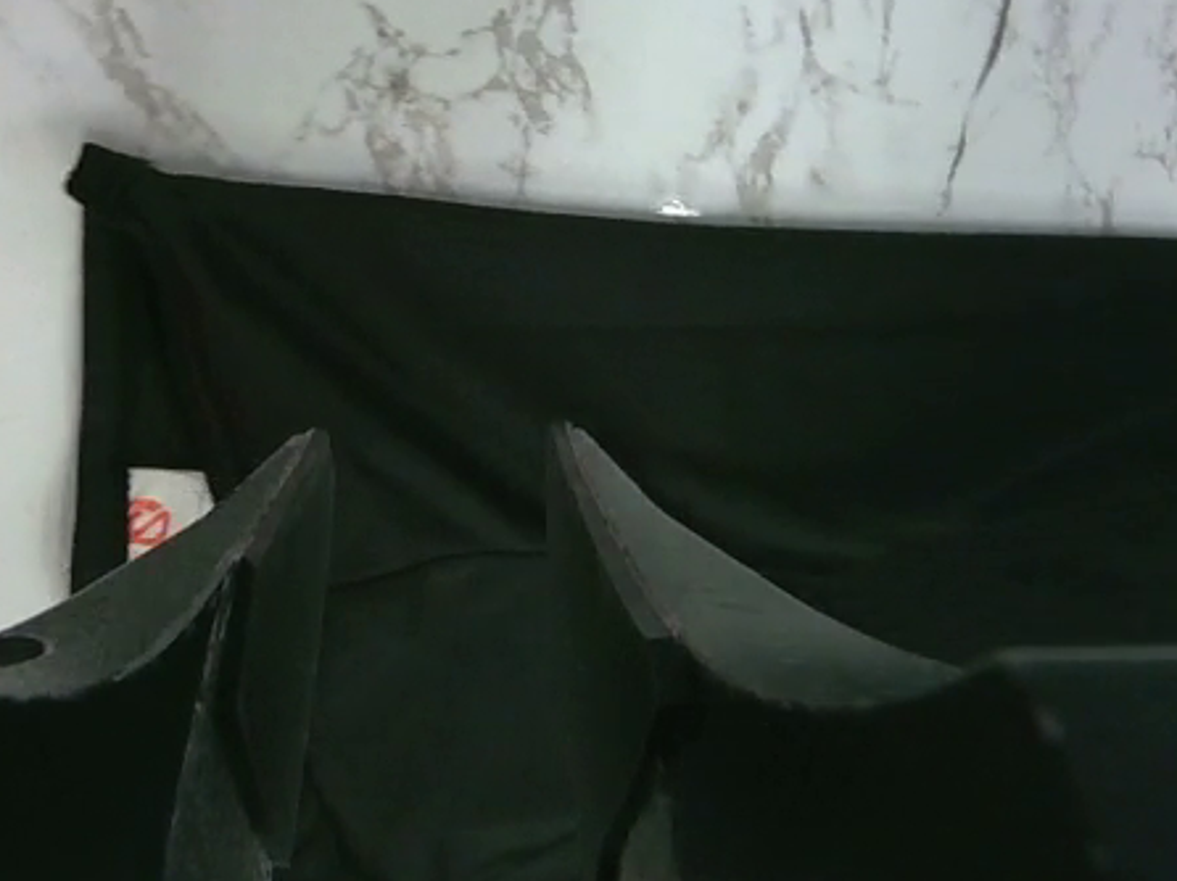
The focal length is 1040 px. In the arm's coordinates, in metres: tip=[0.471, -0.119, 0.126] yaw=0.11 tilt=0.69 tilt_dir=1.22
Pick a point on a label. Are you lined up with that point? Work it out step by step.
Label: at (170, 499)
Going straight down, the gripper lands at: (277, 288)
Error right in the image ≈ -0.029 m
Error up in the image ≈ -0.052 m
Image right, in the arm's axes = (cos(yaw), sin(yaw)) = (cos(0.11), sin(0.11)) = (0.994, 0.110)
Image up, in the arm's axes = (-sin(yaw), cos(yaw)) = (-0.110, 0.994)
Move = error right × image right + error up × image up = -0.029 × (0.994, 0.110) + (-0.052) × (-0.110, 0.994) = (-0.023, -0.055) m
Goal = tip + move = (0.471, -0.119) + (-0.023, -0.055) = (0.448, -0.174) m
Distance to move = √((-0.023)² + (-0.055)²) = 0.060 m
Lined up (within 0.02 m)? 0.060 ≥ 0.02, so no
